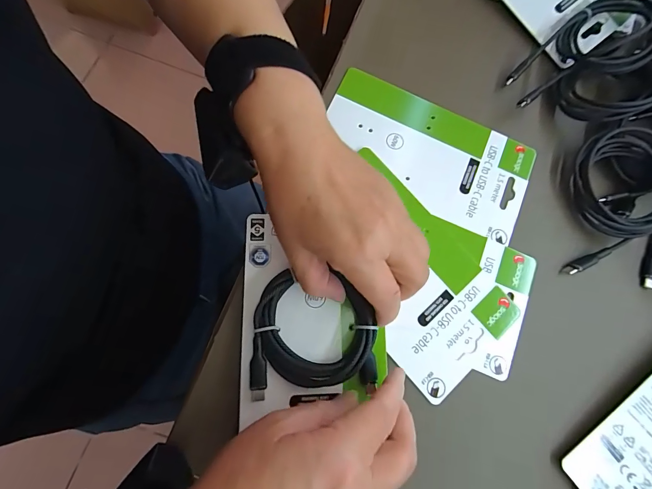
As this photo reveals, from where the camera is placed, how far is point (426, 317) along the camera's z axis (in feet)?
0.83

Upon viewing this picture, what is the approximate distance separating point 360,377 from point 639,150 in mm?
292

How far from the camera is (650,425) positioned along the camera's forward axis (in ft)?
0.78

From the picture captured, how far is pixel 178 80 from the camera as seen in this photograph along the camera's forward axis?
44.04 inches

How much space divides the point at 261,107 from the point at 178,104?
45.26 inches

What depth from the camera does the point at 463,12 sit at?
337 mm

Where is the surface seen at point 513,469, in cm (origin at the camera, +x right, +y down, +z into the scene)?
(13.3, 16.0, 24.1)

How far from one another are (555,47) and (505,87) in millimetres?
63

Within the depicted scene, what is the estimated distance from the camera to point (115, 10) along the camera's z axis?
105.8 cm

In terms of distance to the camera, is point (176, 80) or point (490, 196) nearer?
point (490, 196)

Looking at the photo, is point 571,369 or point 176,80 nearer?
point 571,369

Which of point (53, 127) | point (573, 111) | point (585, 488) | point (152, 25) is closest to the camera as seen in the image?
point (585, 488)

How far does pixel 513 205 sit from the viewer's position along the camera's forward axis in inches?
11.16

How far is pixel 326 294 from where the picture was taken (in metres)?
0.22

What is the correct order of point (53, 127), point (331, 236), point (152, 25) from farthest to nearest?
point (152, 25) → point (53, 127) → point (331, 236)

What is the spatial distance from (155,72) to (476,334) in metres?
1.26

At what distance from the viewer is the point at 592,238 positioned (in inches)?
11.10

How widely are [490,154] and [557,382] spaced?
187 millimetres

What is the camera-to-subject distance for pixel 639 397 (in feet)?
0.80

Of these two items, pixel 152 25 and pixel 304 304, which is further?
pixel 152 25

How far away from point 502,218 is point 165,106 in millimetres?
1202

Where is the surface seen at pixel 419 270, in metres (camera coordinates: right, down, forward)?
(0.057, 0.016, 0.205)

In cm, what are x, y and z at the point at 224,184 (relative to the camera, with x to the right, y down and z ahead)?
(-7.0, -4.2, 23.4)
